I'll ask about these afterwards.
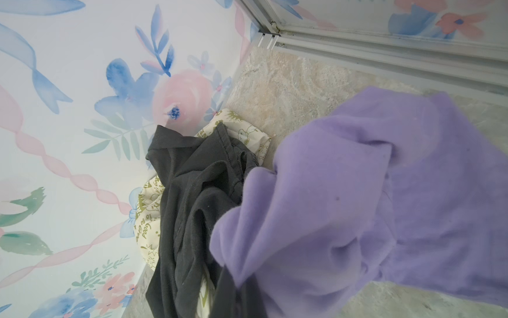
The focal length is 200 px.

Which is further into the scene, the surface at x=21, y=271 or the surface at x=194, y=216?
the surface at x=21, y=271
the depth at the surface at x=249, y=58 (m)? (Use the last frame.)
approximately 0.423 m
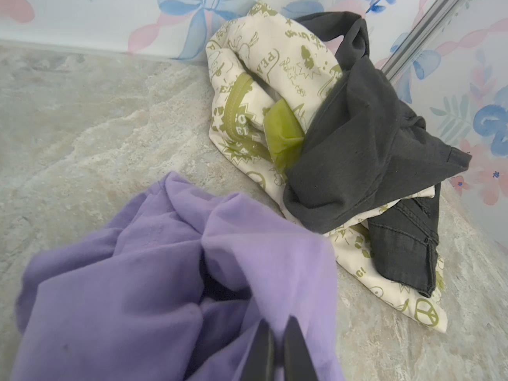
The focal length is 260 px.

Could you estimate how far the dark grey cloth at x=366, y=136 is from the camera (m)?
approximately 0.249 m
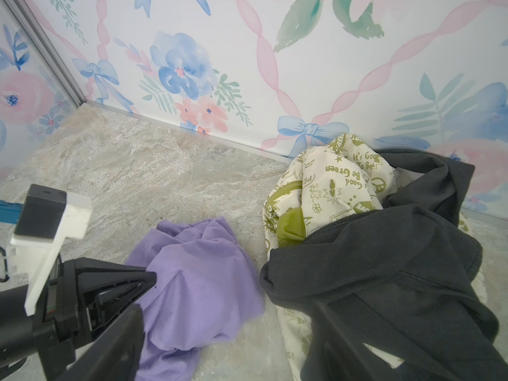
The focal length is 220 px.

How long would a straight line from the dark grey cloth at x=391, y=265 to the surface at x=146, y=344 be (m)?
approximately 0.307 m
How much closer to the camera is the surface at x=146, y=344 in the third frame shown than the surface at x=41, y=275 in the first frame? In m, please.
0.302 m
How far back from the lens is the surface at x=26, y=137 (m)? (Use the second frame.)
approximately 0.249 m
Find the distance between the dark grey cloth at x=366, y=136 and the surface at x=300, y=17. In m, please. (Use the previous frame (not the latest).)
approximately 0.276 m
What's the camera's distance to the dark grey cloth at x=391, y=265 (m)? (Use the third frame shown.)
approximately 0.298 m
